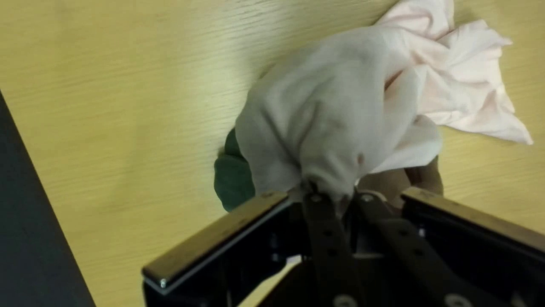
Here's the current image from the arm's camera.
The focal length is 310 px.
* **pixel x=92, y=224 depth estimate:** 15.2 inches
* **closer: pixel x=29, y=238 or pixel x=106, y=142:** Pixel x=106, y=142
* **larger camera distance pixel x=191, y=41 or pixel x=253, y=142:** Pixel x=191, y=41
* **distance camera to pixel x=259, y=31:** 13.1 inches
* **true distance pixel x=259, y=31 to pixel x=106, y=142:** 8.4 inches
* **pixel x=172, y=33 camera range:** 13.0 inches
